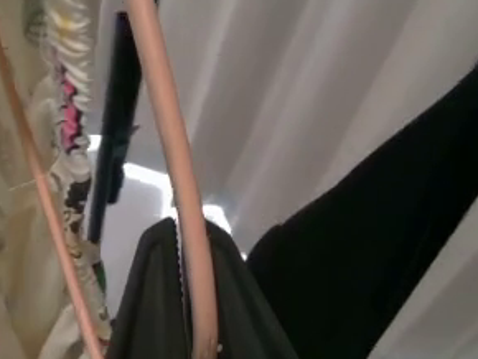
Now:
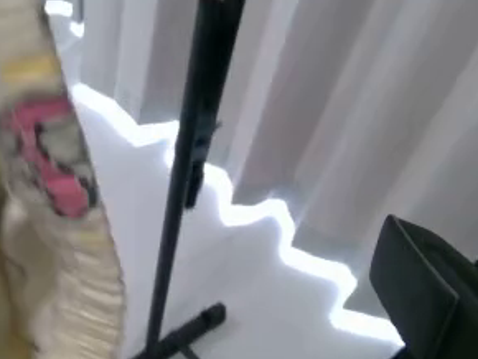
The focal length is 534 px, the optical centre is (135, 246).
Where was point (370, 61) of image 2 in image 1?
[284, 85]
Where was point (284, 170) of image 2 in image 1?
[211, 181]
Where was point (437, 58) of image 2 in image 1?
[338, 84]
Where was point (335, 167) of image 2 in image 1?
[255, 179]
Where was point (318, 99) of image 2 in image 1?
[241, 117]
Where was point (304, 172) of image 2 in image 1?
[229, 183]
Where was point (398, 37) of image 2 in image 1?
[306, 64]
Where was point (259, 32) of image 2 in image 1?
[189, 54]
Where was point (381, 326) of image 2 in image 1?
hidden
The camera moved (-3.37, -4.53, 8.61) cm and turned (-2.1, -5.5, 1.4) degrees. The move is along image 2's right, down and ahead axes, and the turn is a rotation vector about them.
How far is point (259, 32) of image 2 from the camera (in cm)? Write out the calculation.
Match in image 1: (189, 54)
Lens distortion: small
Corrected for the turn = (189, 54) rotated by (2.1, 5.5, -1.4) degrees = (237, 27)
Shift in x = 237 - 259 = -22 px
Pixels from centre = 237 - 135 = 102 px
Depth = (focal length · move right - pixels from centre · move ahead) / shift = (534 · (-3.37) - 102 · 8.61) / (-22) = (-1799.58 - 878.22) / (-22) = -2677.8 / (-22) = 121.7 cm
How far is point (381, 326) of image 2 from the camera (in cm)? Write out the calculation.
Match in image 1: hidden, so can't triangulate
Depth ≈ 115.8 cm
